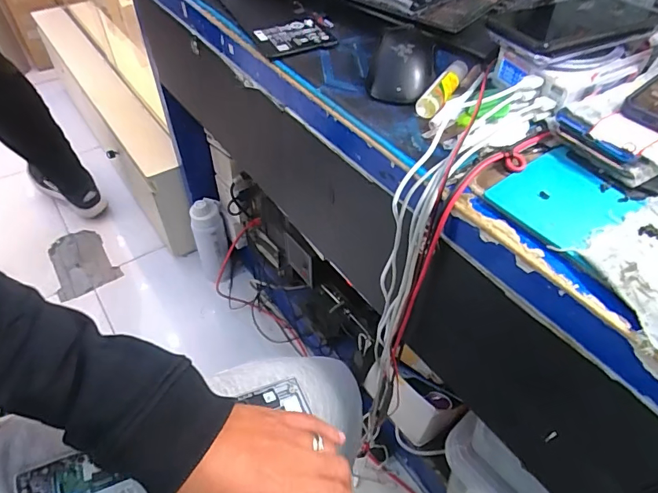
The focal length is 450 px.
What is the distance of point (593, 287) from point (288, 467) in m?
0.233

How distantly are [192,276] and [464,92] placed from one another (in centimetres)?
103.8

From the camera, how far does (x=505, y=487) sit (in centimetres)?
61.3

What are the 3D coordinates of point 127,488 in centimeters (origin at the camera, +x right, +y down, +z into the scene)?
(-15.8, 18.9, 35.3)

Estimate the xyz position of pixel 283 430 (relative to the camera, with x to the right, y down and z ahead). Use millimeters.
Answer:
(-33, 133, 326)

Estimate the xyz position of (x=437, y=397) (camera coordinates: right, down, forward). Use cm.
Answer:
(18.2, 25.6, 76.1)

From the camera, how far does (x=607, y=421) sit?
1.133 ft

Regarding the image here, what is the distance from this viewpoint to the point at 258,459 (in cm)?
29.3

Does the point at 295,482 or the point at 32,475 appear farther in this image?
the point at 32,475

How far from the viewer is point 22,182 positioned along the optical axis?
4.596ft

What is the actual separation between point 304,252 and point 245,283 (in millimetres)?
387

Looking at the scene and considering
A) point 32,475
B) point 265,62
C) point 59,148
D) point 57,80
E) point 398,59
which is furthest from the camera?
point 57,80

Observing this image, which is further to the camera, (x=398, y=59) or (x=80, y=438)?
(x=398, y=59)

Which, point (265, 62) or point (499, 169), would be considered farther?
point (265, 62)

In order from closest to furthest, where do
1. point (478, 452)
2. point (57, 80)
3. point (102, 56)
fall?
point (478, 452) → point (102, 56) → point (57, 80)

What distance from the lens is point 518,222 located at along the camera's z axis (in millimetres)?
331

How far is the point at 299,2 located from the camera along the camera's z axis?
59.5 cm

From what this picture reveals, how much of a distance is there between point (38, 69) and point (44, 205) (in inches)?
40.24

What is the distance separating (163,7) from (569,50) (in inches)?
22.39

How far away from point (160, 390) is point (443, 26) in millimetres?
448

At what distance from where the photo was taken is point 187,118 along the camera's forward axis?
3.052 feet

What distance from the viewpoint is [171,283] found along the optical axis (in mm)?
1306

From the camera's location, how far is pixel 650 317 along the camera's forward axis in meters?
0.274
